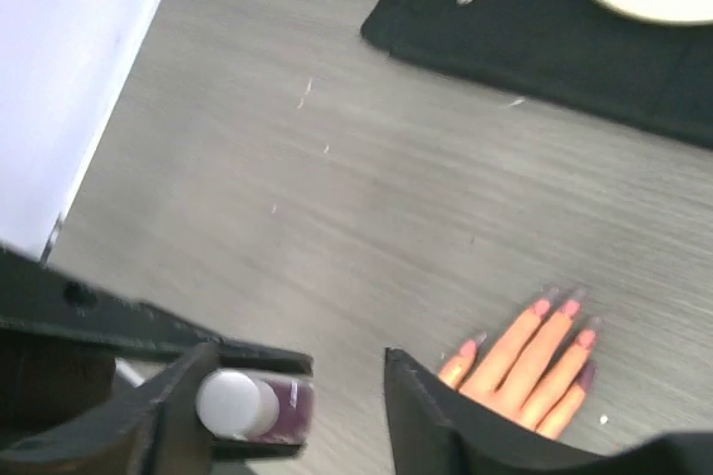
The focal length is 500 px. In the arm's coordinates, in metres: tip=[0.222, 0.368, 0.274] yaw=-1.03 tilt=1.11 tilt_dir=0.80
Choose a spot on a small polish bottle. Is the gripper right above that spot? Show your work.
Small polish bottle: pixel (248, 406)
Where the gripper would land: (459, 377)
Gap right in the image ~ 0.003 m
Gap up in the image ~ -0.012 m
Image right, in the arm's axes = (cos(yaw), sin(yaw)) = (cos(-1.03), sin(-1.03)) = (0.515, -0.857)
Image up, in the arm's axes = (-sin(yaw), cos(yaw)) = (0.857, 0.515)
Move = gap right * image right + gap up * image up = 0.003 * (0.515, -0.857) + (-0.012) * (0.857, 0.515) = (-0.009, -0.009) m
Target = tip + move = (0.222, 0.368) + (-0.009, -0.009) = (0.213, 0.359) m
Length of the move = sqrt((-0.009)**2 + (-0.009)**2) = 0.013 m
Lined up (within 0.02 m)? 0.013 < 0.02, so yes
